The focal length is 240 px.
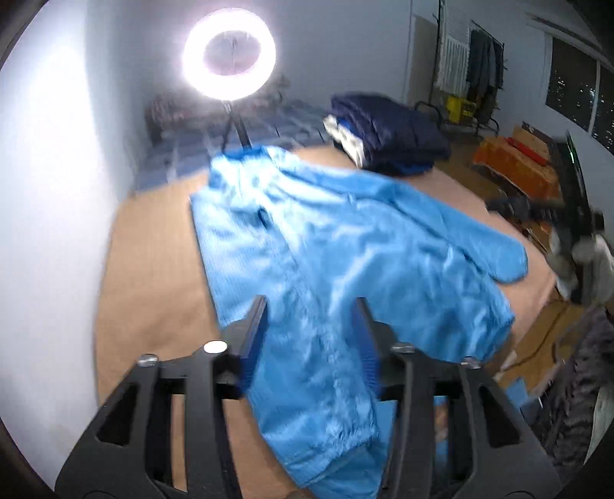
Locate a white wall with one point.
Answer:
[50,191]

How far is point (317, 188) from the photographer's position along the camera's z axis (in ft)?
1.762

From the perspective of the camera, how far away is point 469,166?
5.454 ft

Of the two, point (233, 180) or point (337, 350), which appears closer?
point (337, 350)

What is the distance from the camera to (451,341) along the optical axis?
10.68 inches

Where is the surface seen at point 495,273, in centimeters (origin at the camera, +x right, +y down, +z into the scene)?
(35.8, 5.7, 34.5)

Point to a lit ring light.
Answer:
[230,53]

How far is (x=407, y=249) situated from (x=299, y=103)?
1536mm

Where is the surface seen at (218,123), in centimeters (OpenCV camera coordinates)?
(-45.3, -61.7, 104.4)

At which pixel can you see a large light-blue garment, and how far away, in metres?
[326,245], 0.403 metres

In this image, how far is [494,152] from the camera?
51.49 inches

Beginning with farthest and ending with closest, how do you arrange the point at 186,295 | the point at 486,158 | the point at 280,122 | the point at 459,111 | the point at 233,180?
the point at 459,111 → the point at 486,158 → the point at 280,122 → the point at 233,180 → the point at 186,295

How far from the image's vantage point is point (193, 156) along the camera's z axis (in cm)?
79.4

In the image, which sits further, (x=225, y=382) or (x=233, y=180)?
(x=233, y=180)

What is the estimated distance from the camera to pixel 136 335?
0.275m

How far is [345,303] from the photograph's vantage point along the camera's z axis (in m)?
0.324

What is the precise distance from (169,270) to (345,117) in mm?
591

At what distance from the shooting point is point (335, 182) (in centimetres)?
54.4

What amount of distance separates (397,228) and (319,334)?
0.255 m

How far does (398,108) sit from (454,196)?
327 mm
